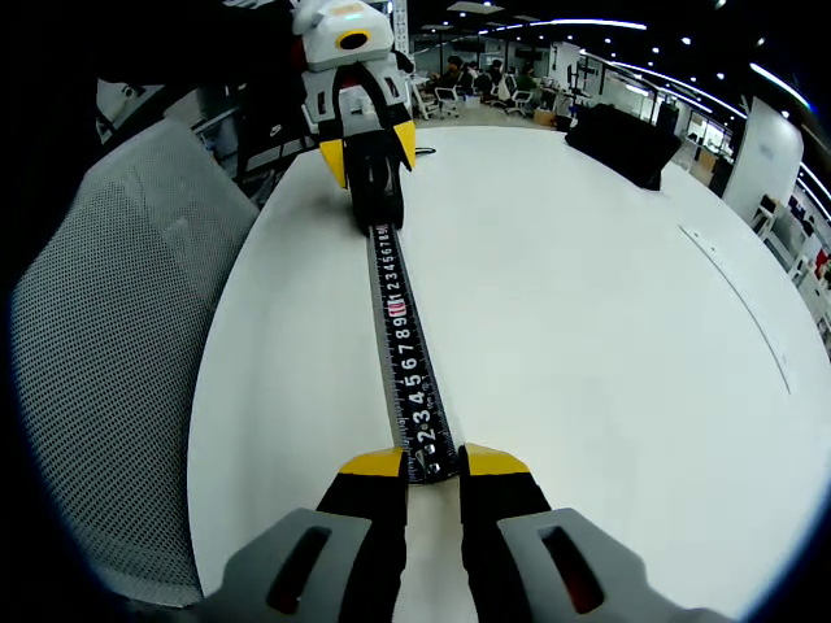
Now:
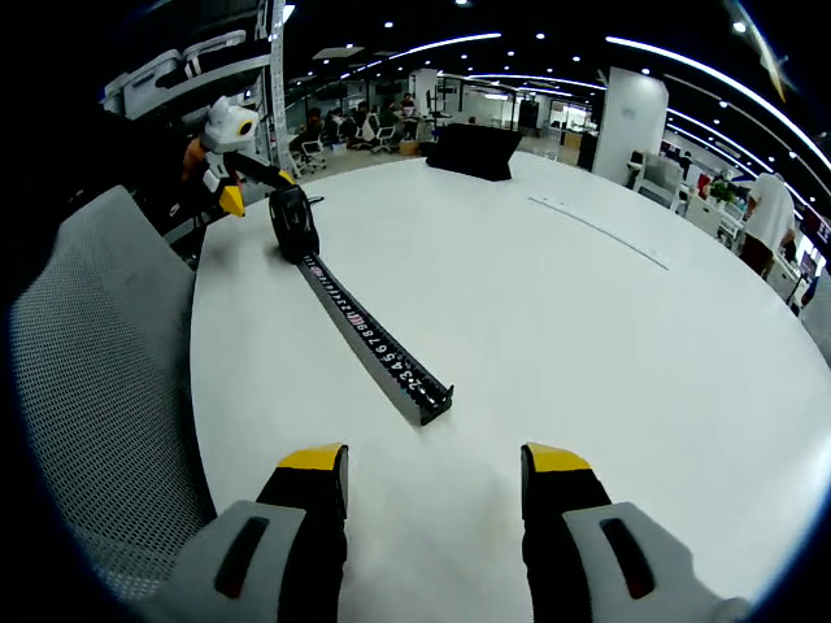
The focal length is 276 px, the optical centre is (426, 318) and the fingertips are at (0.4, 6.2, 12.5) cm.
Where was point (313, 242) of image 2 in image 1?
[395, 209]
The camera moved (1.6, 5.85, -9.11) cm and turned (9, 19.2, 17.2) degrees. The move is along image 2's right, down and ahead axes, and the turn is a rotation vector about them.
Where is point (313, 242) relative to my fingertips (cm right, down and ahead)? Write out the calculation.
Same point in image 1: (395, 209)
Lens distortion: too large to triangulate
Depth by eye ~ 29.9 cm
Right of the camera ~ -13.4 cm
Down from the camera ~ -9.1 cm
From the fingertips = (right, down, depth) - fingertips = (-13.4, -9.1, 29.9) - (0.4, 6.2, 12.5) = (-13.8, -15.3, 17.4) cm
Would closing now pinch that exact spot? no
